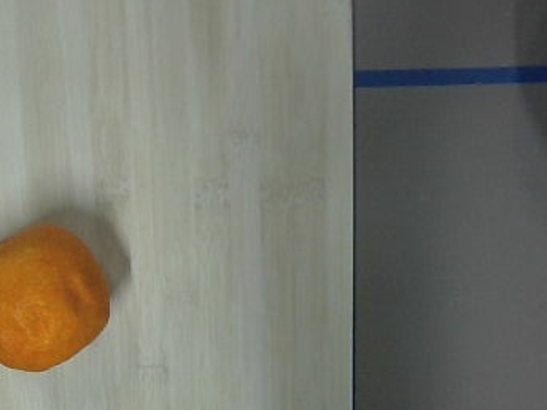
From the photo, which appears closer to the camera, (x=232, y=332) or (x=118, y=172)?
(x=118, y=172)

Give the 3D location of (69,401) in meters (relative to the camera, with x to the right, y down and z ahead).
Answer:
(-0.116, 0.112, 0.415)

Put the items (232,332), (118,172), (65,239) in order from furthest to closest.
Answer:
(232,332) > (118,172) > (65,239)

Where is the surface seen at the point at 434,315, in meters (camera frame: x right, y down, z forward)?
(0.092, 0.063, 0.420)

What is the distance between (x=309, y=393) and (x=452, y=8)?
0.223 metres

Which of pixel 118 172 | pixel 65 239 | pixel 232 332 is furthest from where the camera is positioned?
pixel 232 332

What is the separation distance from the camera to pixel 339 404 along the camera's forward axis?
0.421 m

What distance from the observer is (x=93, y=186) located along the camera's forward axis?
1.258 ft

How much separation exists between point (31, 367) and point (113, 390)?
7.3 centimetres

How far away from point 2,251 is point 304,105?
0.163m

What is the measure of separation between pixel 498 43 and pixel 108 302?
0.785 ft

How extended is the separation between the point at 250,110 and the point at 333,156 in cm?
4.9

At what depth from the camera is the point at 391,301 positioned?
0.416 metres

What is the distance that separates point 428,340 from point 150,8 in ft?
0.779

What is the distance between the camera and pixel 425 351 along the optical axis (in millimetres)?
425

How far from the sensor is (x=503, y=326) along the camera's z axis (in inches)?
16.72

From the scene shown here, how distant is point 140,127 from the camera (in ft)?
1.236

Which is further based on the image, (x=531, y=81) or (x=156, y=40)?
(x=531, y=81)

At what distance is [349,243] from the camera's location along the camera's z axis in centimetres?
39.6

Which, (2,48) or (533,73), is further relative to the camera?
(533,73)

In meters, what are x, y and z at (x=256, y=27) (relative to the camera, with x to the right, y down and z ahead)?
(-0.008, -0.087, 0.366)

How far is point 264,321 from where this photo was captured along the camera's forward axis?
0.406 metres

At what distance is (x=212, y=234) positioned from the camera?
0.391 m
